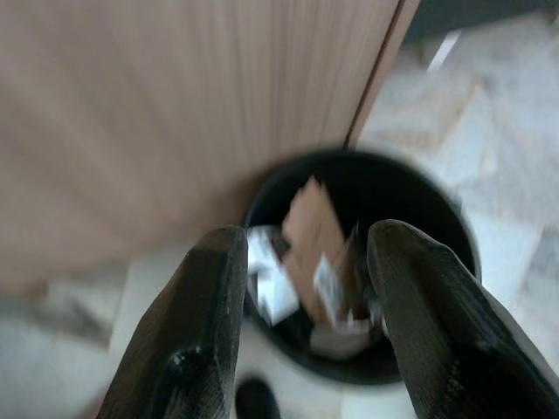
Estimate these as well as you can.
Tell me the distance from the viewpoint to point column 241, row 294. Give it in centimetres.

Around 8.6 cm.

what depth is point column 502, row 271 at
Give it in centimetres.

Around 74.0 cm.

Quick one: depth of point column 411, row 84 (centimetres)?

Around 88.0 cm.

